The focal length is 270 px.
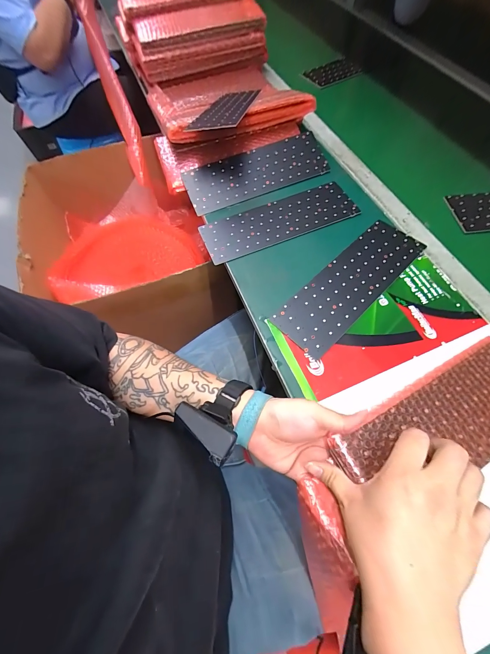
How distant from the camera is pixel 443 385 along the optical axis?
1.065ft

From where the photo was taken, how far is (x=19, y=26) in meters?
0.773

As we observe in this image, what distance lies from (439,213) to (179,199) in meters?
1.181

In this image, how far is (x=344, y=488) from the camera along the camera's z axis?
260 millimetres

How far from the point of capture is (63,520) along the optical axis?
0.160 m

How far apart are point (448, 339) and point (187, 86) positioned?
79.6 cm

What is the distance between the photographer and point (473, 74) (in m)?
1.217

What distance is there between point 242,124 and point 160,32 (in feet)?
1.177

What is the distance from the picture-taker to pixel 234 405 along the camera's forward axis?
0.299 metres

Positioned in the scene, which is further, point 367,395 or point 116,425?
point 367,395

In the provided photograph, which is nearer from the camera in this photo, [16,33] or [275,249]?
[275,249]

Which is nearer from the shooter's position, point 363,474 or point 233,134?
point 363,474

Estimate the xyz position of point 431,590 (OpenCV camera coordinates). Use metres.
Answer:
(0.126, 0.178, 0.183)

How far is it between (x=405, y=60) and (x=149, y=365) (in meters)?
1.260

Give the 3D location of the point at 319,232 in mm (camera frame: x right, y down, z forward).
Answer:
(131, -167, 479)

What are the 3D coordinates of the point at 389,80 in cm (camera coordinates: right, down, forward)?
(51.1, -87.1, 95.8)

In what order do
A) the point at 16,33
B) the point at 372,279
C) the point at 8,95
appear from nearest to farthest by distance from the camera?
the point at 372,279, the point at 16,33, the point at 8,95

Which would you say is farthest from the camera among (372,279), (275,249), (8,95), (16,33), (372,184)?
(8,95)

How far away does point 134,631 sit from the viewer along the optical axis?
16.0cm

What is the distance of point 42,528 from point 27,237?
46.14 inches

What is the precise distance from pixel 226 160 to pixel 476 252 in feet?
4.456

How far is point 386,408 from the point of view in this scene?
30.3 cm

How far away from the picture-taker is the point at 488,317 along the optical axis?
1.301 ft
